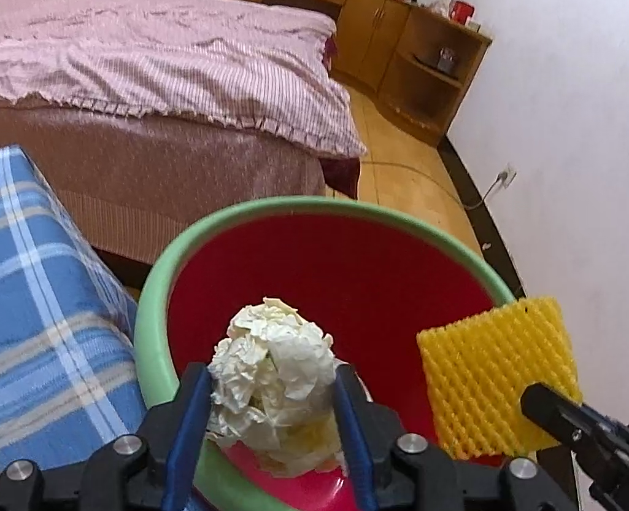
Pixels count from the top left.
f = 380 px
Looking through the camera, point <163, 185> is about 61.6cm away.
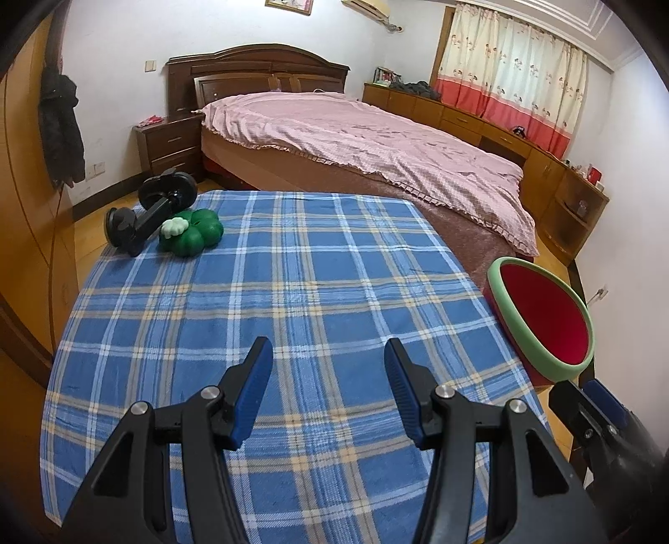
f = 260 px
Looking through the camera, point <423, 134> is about 153.4cm away.
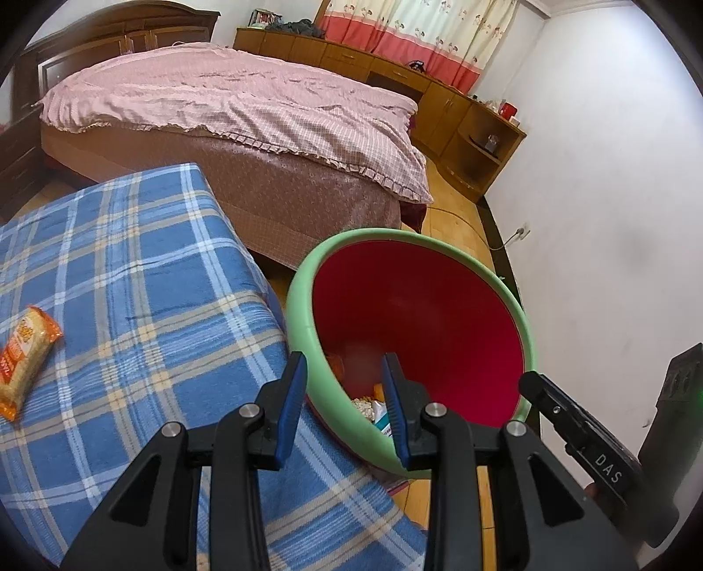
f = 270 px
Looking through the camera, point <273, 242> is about 70.7cm away.
